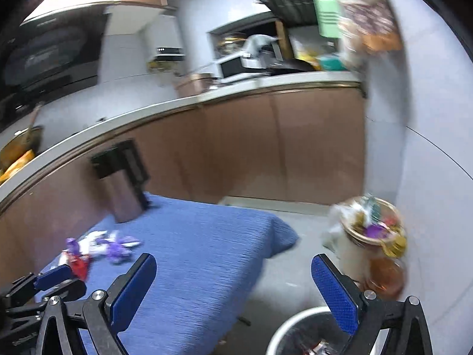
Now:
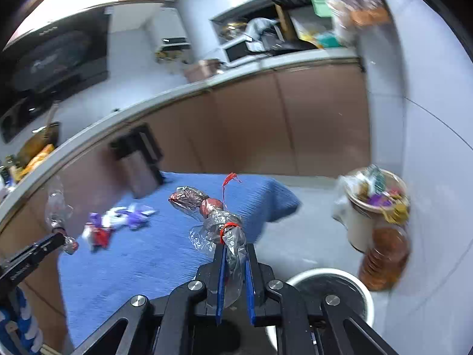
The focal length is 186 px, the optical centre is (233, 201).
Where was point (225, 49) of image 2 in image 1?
[220, 64]
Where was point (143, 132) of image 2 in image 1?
[129, 149]
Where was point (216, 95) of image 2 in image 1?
[207, 112]
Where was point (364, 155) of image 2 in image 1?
[356, 182]
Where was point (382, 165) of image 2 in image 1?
[377, 193]
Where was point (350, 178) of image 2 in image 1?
[345, 208]
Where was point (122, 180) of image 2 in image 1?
[103, 199]
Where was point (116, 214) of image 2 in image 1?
[96, 242]
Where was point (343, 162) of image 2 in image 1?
[335, 188]
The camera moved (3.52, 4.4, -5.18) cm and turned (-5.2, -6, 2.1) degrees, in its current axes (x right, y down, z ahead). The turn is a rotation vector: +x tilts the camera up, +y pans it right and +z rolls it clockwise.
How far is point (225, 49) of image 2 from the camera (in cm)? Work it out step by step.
In image 1: (220, 64)
Lens distortion: too large to triangulate
Depth ≈ 123.7 cm
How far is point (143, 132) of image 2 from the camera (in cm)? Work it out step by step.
In image 1: (129, 149)
Lens distortion: too large to triangulate
Depth ≈ 55.8 cm
